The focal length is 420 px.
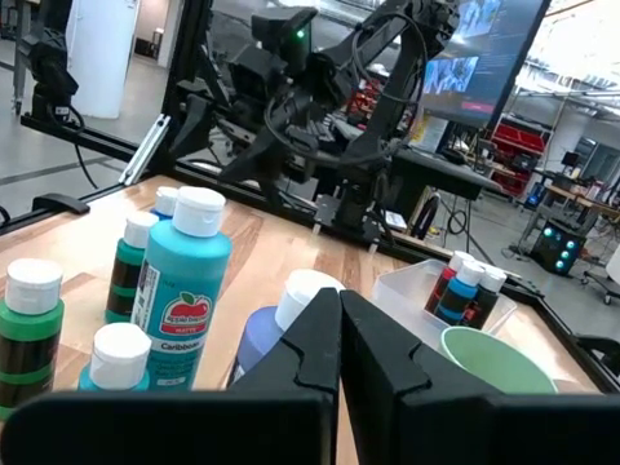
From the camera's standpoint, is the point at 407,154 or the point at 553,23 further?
the point at 553,23

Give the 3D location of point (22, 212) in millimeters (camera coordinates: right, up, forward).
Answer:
(-352, 25, 503)

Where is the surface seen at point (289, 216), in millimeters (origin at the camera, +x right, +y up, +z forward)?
(-37, 30, 772)

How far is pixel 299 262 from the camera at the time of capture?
2.011 feet

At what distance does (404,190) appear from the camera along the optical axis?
1253 mm

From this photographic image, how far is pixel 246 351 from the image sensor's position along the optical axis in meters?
0.26

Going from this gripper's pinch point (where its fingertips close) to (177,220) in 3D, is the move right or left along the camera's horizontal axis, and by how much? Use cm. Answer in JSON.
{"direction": "left", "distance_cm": 8.4}

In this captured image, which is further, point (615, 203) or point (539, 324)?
point (615, 203)

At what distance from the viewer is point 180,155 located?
1.454 ft

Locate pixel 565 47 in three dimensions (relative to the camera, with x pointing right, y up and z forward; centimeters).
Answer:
(263.1, 191.2, 435.7)

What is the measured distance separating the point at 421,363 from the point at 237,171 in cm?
38.0

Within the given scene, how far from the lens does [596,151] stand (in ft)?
14.32

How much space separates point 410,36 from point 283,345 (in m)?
0.69

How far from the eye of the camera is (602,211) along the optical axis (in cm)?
400.2

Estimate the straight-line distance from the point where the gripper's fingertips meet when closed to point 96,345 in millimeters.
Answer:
146

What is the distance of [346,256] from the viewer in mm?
698

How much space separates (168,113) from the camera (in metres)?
0.73

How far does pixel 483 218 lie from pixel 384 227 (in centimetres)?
423.5

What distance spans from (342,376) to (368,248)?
684 mm

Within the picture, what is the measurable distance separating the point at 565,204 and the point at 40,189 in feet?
15.07

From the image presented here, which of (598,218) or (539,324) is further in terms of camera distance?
(598,218)

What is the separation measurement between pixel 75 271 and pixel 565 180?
4973 millimetres

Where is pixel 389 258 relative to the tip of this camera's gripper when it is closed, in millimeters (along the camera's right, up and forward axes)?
(134, -28, 645)

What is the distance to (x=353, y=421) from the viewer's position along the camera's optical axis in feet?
0.28

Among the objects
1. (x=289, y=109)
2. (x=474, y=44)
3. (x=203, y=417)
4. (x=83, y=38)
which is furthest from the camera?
(x=83, y=38)

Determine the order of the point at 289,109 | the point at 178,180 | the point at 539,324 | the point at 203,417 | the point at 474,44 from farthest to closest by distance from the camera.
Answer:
the point at 474,44
the point at 178,180
the point at 539,324
the point at 289,109
the point at 203,417

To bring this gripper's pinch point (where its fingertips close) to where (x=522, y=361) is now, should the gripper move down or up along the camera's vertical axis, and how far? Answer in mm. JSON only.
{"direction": "down", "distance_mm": 79}
